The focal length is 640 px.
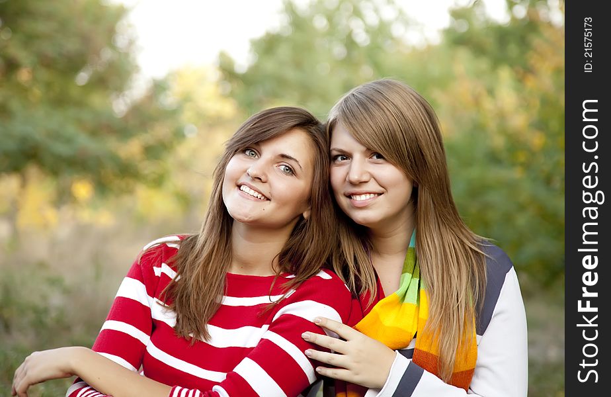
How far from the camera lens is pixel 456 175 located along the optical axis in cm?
781

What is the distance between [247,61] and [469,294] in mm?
19771

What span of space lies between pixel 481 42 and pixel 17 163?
8152mm

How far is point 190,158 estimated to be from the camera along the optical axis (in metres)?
18.2

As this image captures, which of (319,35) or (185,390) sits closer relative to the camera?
(185,390)

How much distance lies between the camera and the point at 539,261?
22.6 feet

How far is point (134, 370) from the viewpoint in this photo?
7.54 ft

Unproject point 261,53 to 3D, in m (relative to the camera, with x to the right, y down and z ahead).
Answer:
(-1.51, -4.99, 21.91)

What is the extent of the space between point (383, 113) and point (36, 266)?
16.2ft

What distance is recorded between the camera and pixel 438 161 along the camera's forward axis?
264 centimetres

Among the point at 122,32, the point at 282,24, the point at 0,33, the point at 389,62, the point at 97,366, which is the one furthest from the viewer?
the point at 282,24

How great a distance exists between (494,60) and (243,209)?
29.7 feet

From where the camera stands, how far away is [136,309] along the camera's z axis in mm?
2361

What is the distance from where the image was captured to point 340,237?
2711 millimetres

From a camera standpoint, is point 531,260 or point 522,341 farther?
point 531,260

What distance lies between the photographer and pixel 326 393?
8.36 ft

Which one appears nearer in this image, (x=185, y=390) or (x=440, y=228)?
(x=185, y=390)

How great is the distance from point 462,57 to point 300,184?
526 inches

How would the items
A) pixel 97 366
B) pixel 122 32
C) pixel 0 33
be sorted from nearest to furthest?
pixel 97 366
pixel 0 33
pixel 122 32

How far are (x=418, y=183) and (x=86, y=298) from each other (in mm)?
4032

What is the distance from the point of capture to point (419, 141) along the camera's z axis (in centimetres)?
255

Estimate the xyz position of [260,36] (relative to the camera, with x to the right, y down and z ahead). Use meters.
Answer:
(-1.56, -5.65, 22.27)

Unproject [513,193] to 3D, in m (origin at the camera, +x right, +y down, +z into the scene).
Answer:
(2.20, -0.05, 6.74)
